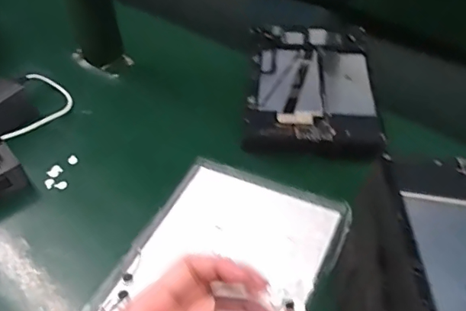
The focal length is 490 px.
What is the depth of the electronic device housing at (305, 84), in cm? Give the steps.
Endpoints: (242, 138), (385, 137)
Real size ≈ 17.5 cm
Size in pixels = √((385 - 242)² + (138 - 137)²) = 143 px
Distance = focal length × real size / size in pixels = 490 × 17.5 / 143 = 60.0 cm
